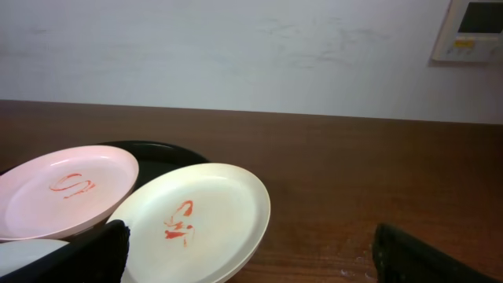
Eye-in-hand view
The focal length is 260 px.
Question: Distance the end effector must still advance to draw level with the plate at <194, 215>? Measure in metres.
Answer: About 0.165 m, forward only.

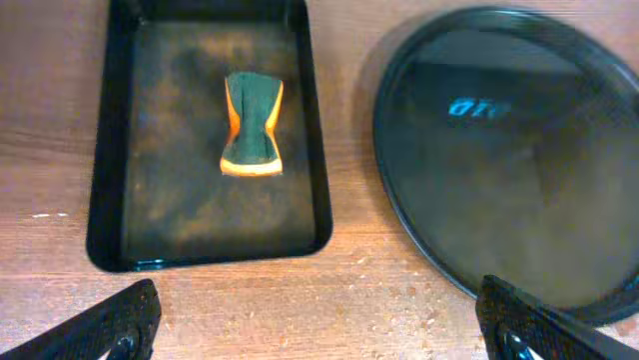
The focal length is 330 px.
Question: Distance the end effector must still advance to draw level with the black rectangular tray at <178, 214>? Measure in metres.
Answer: About 0.175 m, forward only.

